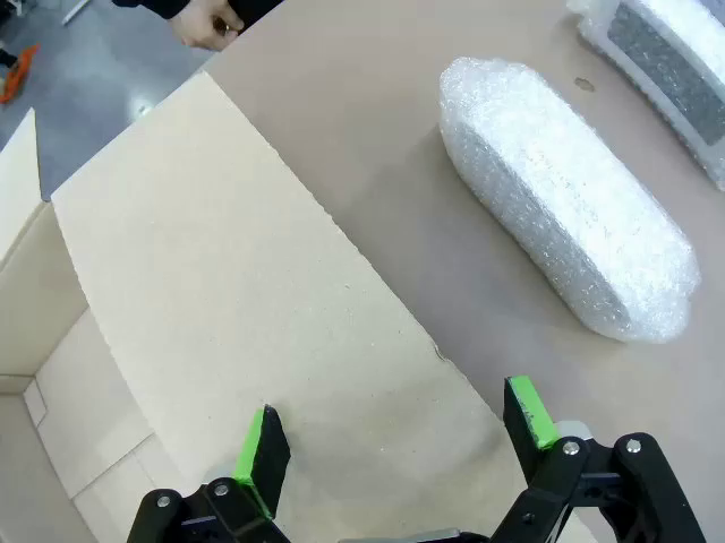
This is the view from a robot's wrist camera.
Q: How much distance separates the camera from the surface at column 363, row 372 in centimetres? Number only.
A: 13.8
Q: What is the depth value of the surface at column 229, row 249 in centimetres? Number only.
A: 15.4
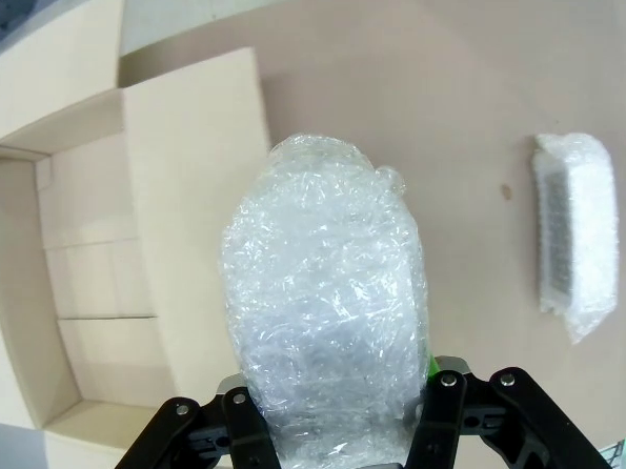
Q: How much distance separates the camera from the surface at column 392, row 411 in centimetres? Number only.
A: 9.8
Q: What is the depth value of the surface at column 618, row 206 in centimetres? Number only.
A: 31.8
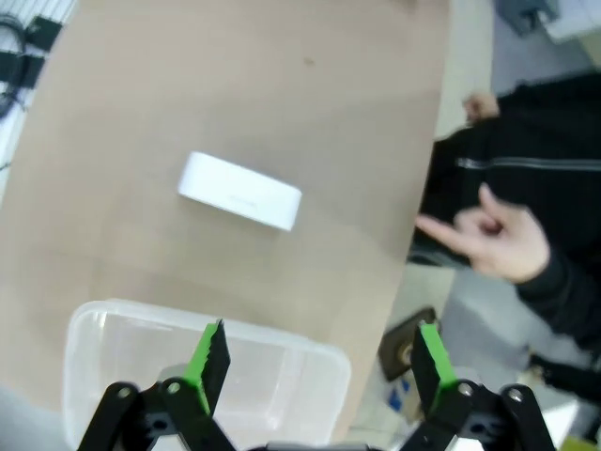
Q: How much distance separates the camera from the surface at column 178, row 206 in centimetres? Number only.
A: 40.0
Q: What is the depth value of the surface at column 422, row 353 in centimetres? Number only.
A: 11.7
